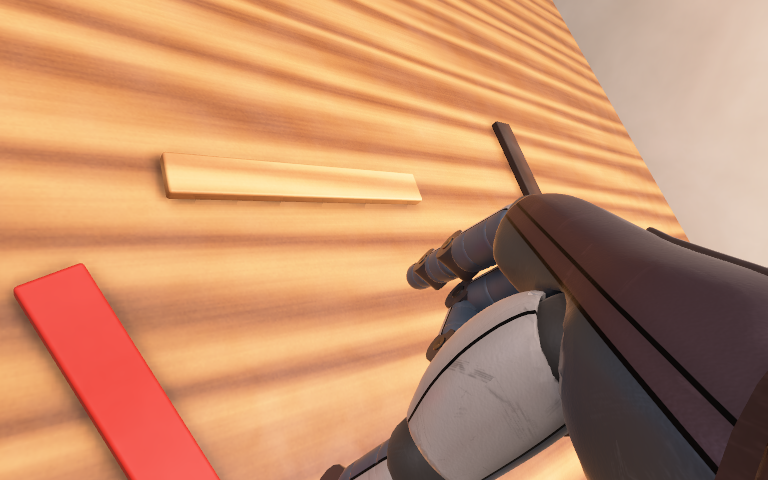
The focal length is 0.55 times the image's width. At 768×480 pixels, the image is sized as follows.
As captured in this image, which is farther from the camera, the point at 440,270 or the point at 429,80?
the point at 429,80

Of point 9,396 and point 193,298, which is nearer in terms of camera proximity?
point 9,396

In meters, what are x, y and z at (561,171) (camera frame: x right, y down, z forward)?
(0.265, -0.102, 0.648)

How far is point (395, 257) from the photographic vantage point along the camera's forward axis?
366mm

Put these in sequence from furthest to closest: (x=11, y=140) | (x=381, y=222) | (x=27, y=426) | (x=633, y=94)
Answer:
1. (x=633, y=94)
2. (x=381, y=222)
3. (x=11, y=140)
4. (x=27, y=426)

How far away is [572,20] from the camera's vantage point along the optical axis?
140.7 centimetres

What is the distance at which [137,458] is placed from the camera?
199mm

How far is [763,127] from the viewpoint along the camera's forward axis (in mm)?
1061

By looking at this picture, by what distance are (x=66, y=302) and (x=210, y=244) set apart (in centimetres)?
8.3

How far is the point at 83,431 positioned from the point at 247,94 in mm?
255

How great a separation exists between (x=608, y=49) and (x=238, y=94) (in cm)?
135.2

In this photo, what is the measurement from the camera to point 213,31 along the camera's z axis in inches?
14.03

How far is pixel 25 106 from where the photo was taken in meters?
0.25

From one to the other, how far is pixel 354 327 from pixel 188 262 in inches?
4.70

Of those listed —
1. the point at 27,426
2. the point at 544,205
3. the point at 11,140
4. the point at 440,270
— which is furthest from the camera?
the point at 11,140

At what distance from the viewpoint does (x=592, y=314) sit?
0.211 feet

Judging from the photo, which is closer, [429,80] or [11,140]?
[11,140]

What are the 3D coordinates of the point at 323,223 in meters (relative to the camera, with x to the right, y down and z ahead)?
(-0.047, -0.013, 0.336)

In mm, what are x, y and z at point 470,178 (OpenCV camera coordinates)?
(98, -69, 490)

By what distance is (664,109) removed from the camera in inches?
48.00

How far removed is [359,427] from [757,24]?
137.7 centimetres

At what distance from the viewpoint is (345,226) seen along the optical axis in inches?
13.72

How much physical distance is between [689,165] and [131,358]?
138.2 centimetres
